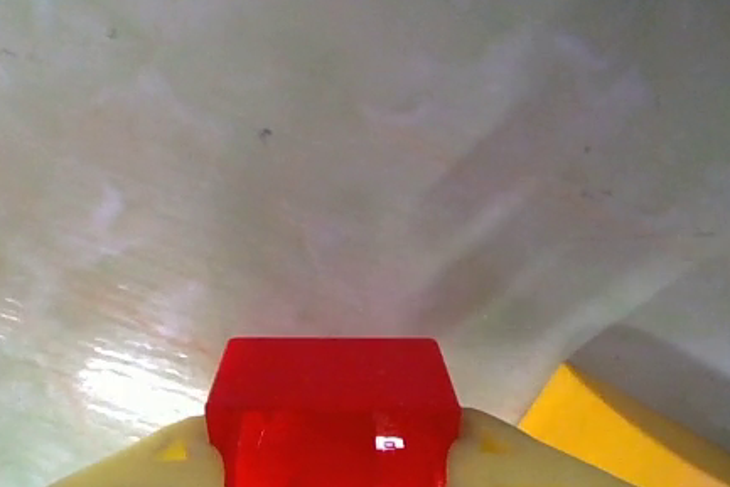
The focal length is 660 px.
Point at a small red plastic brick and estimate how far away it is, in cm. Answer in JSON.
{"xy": [332, 430], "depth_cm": 7.8}
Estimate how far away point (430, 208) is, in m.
0.11
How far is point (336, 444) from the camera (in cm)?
7.8
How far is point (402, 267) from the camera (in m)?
0.11
